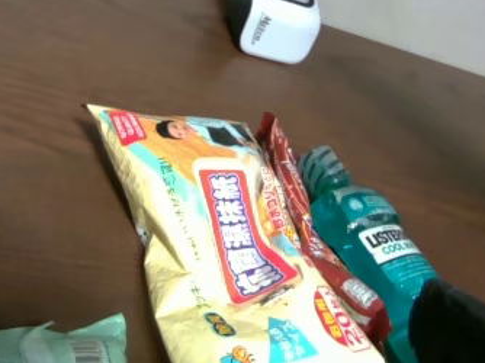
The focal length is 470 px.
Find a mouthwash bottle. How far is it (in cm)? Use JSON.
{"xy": [356, 218], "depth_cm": 32.4}
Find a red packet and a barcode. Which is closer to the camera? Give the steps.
Red packet: pixel (362, 302), depth ≈ 27.7 cm
Barcode: pixel (87, 349), depth ≈ 20.7 cm
Compare the depths: 20.7 < 27.7
Answer: barcode
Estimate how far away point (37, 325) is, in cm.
22.6
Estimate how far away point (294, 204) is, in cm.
31.7
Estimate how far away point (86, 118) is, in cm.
34.4
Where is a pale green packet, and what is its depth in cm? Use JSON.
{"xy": [29, 362], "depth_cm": 19.2}
